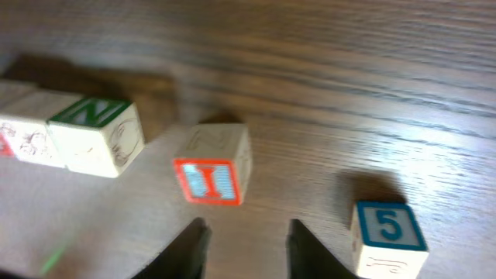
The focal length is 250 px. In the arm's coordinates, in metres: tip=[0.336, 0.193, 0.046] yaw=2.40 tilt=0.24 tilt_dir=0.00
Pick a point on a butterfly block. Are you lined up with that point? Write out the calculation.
Butterfly block: at (212, 158)
Going straight down, the gripper lands at: (263, 147)
Error right in the image ≈ -0.020 m
Error up in the image ≈ 0.010 m, after correcting for the viewing angle (in raw pixels, the point is below the landing spot)
Image right, in the arm's axes = (cos(yaw), sin(yaw)) = (cos(2.40), sin(2.40)) = (-0.737, 0.675)
Image up, in the arm's axes = (-sin(yaw), cos(yaw)) = (-0.675, -0.737)
Move = error right × image right + error up × image up = -0.020 × (-0.737, 0.675) + 0.010 × (-0.675, -0.737) = (0.008, -0.021) m
Target = tip + move = (0.336, 0.193) + (0.008, -0.021) = (0.344, 0.172) m
Length of the move = √(0.008² + (-0.021)²) = 0.022 m
Lined up (within 0.02 m)? 0.022 ≥ 0.02, so no
